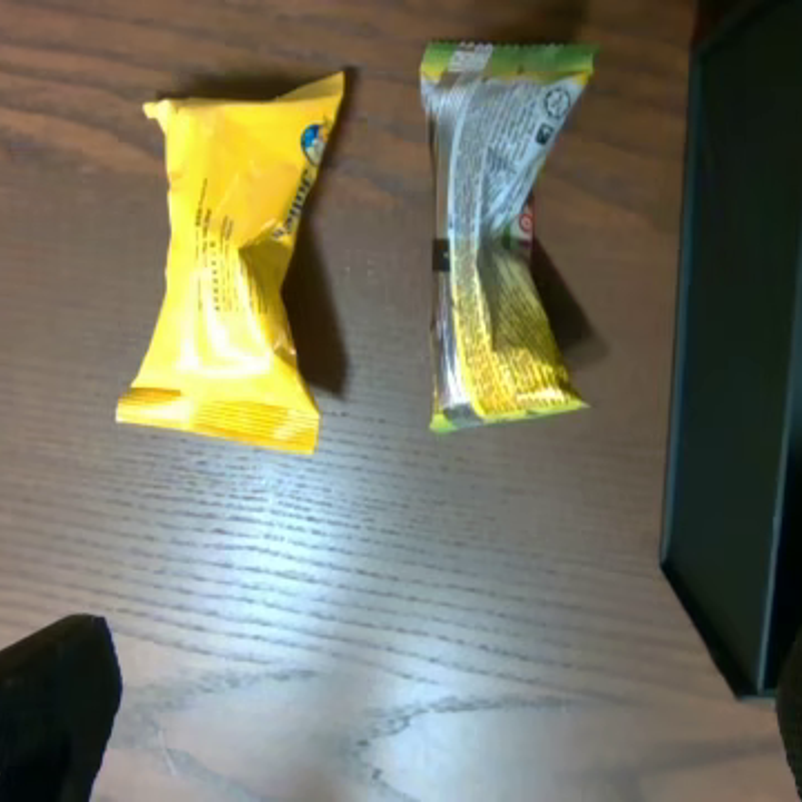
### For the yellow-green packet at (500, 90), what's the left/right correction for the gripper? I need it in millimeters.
right 16

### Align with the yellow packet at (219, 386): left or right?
left

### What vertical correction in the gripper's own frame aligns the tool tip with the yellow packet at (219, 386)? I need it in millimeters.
down 23

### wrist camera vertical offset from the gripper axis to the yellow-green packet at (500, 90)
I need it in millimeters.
up 62

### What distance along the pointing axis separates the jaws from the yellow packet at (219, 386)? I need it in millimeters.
134

